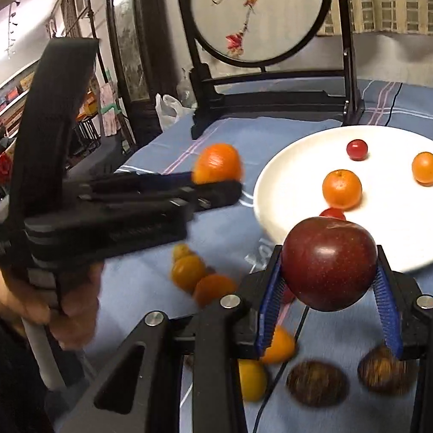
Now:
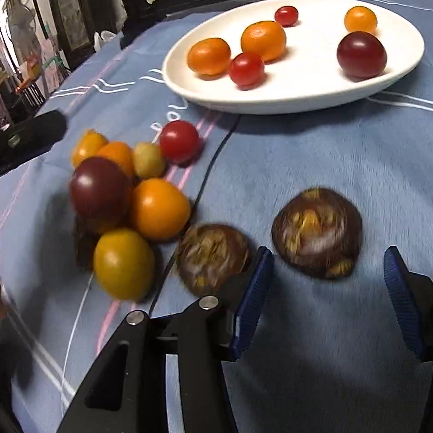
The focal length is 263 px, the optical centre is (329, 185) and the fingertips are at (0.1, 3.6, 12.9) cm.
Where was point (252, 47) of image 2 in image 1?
[334, 197]
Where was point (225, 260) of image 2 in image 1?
[325, 385]
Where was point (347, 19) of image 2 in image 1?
[414, 166]
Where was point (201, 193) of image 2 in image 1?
[299, 331]
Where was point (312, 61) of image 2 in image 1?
[385, 209]
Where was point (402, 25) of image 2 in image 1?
out of view
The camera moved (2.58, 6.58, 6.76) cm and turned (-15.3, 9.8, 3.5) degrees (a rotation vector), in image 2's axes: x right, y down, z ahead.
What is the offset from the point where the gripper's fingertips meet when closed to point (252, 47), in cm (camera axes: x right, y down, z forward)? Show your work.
Same point in image 1: (334, 197)
Lens distortion: too large to triangulate
Depth by eye ≈ 21.0 cm
Right of the camera ≈ -7.1 cm
Down from the camera ≈ -12.7 cm
Offset = (right, down, depth) − fingertips = (-7.1, -12.7, 21.0) − (0.1, 3.6, 12.9) = (-7.2, -16.3, 8.1) cm
Between the fingers? no
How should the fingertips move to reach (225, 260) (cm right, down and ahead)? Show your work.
Same point in image 1: (325, 385)
Lens distortion: too large to triangulate
Depth by eye ≈ 10.9 cm
Right of the camera ≈ -4.7 cm
Down from the camera ≈ 3.4 cm
Offset = (right, down, depth) − fingertips = (-4.7, 3.4, 10.9) − (0.1, 3.6, 12.9) = (-4.8, -0.2, -2.0) cm
Between the fingers? maybe
